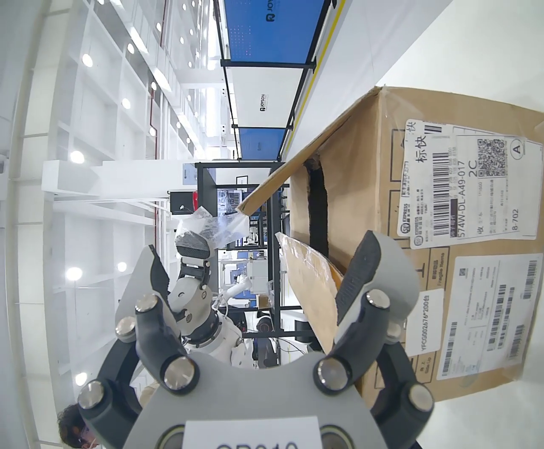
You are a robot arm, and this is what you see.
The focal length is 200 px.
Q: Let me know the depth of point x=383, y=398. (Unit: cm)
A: 6.6 centimetres
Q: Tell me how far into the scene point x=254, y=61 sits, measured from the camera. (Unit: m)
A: 2.354 metres
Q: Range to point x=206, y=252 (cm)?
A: 28.1 centimetres
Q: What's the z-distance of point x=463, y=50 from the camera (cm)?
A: 20.2 centimetres
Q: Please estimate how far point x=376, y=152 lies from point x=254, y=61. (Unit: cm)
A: 292.7 centimetres
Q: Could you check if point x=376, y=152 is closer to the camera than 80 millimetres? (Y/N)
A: N
